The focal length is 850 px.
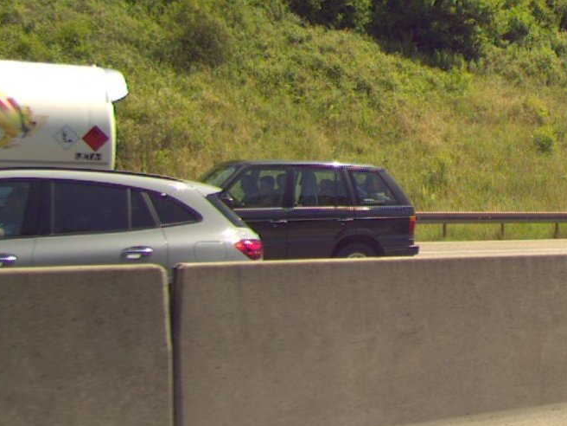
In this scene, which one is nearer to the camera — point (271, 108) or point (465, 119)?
point (271, 108)

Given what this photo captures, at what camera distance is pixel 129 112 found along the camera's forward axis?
14349mm

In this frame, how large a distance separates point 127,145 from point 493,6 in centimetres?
3260

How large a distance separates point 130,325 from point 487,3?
41977mm

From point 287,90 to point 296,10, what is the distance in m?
7.21

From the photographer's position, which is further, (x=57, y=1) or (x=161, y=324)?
(x=57, y=1)

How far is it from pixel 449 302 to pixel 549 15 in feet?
143

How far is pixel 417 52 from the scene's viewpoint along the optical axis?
3749cm

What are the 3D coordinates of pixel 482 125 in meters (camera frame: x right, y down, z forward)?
(7.96, -3.33, 33.31)

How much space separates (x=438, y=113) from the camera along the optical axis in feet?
108

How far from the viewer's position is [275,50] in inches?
1327

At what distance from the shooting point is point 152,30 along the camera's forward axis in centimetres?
3306

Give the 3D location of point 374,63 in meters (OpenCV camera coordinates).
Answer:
(3.69, -5.78, 34.13)

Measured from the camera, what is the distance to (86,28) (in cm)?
3137

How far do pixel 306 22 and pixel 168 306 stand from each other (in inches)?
1346

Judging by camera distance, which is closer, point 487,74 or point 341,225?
point 341,225

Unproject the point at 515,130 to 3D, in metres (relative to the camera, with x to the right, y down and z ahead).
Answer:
(9.35, -3.22, 33.44)

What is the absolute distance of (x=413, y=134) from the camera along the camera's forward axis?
3105 cm

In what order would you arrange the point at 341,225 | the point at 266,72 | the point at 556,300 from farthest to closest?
the point at 266,72 → the point at 341,225 → the point at 556,300

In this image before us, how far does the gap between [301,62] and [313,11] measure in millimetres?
5941

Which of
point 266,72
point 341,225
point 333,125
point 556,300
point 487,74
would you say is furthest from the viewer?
point 487,74

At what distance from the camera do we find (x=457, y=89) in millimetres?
34610

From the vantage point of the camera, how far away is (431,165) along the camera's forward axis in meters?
29.2
